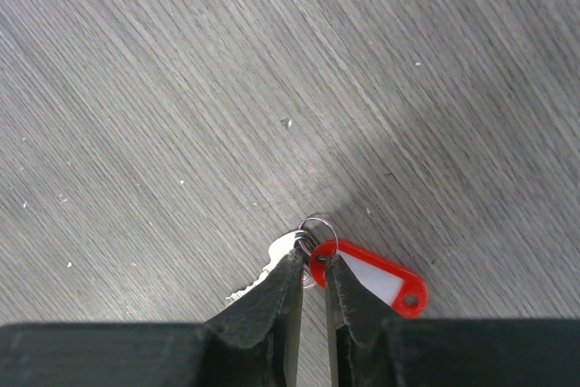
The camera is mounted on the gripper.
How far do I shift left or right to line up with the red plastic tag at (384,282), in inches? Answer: 1 in right
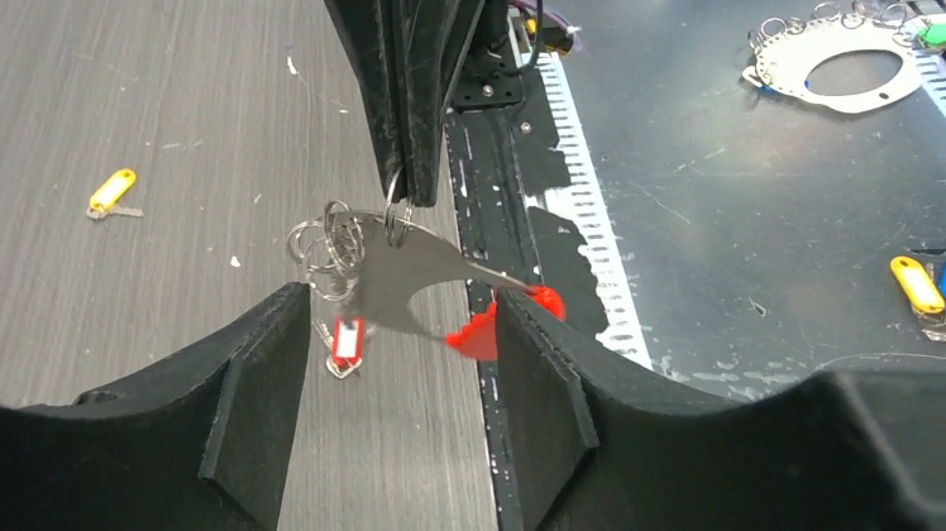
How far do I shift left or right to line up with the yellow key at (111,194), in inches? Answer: 11 in left
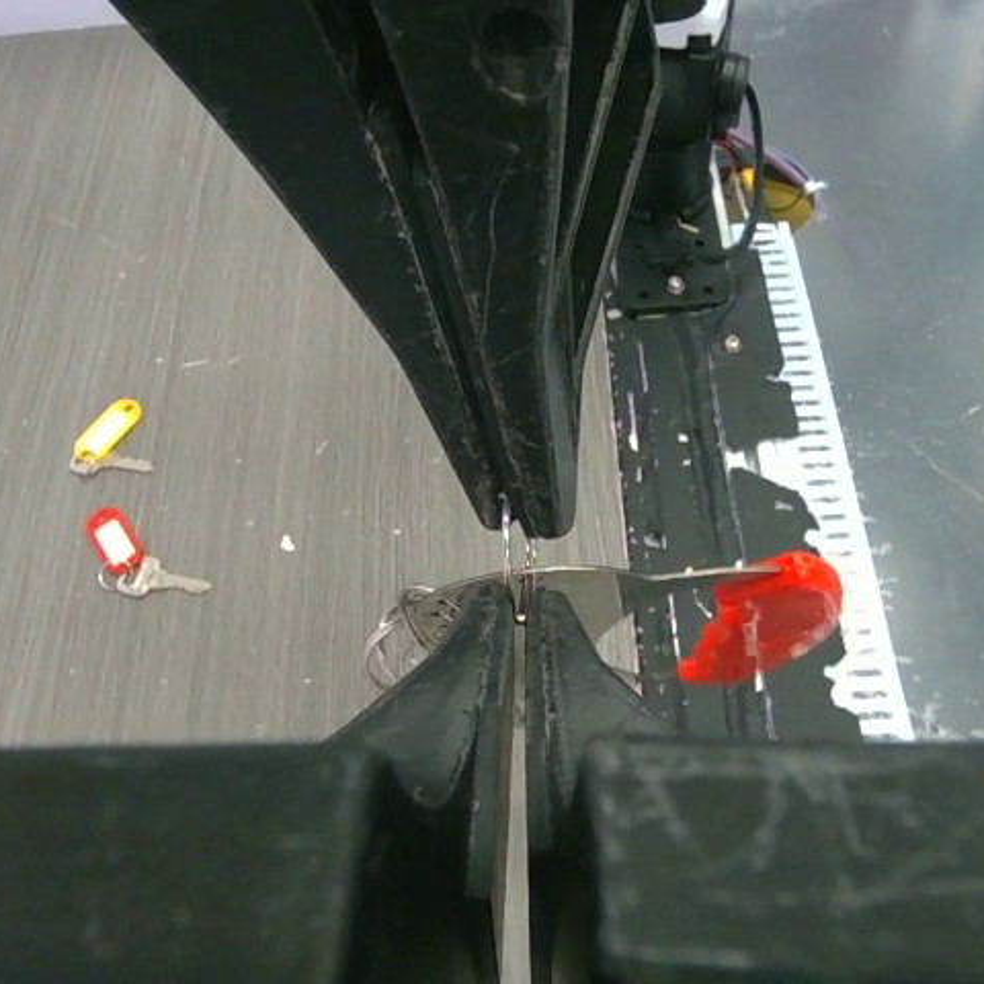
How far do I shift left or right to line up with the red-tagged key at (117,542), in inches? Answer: 9 in left
